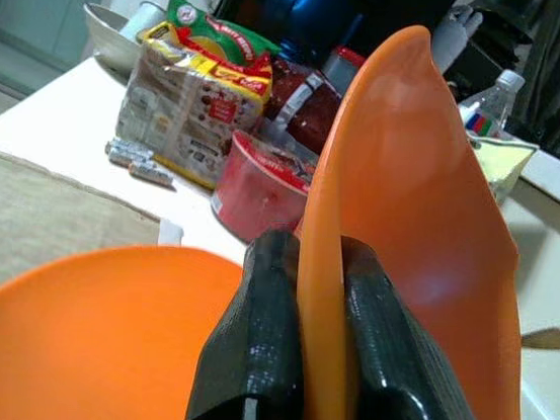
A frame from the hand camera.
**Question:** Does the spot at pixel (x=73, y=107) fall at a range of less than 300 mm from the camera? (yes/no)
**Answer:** No

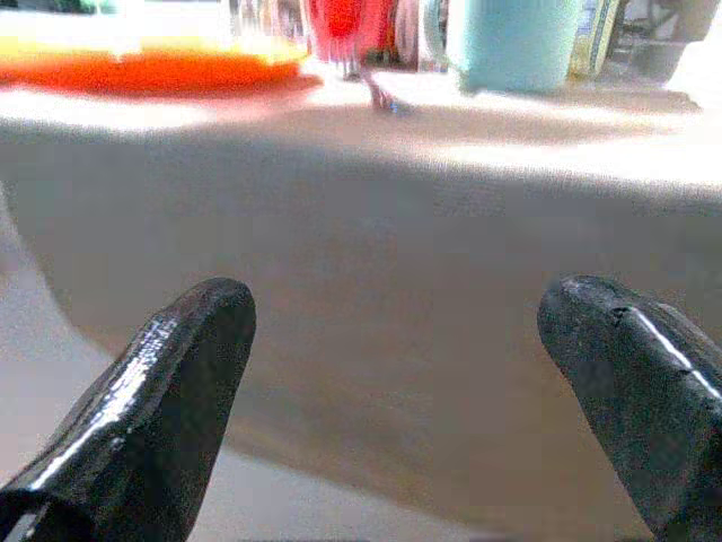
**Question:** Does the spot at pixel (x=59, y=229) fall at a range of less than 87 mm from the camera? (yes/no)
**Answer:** No

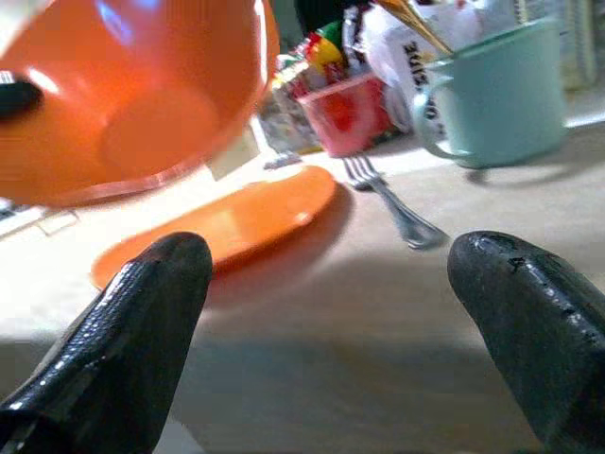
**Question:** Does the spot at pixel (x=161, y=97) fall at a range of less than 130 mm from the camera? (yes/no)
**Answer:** No

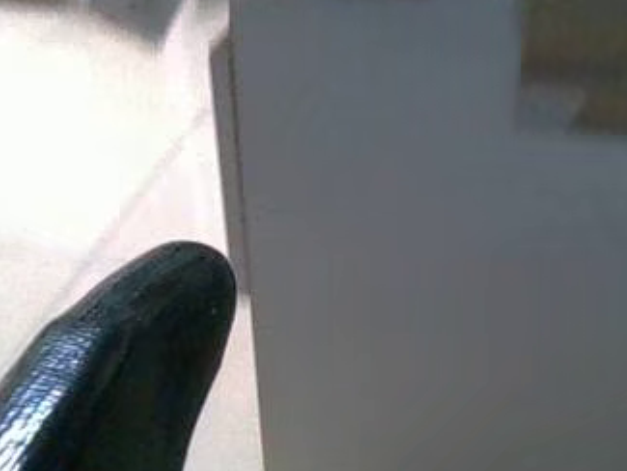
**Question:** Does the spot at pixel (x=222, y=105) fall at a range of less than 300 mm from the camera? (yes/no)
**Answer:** No

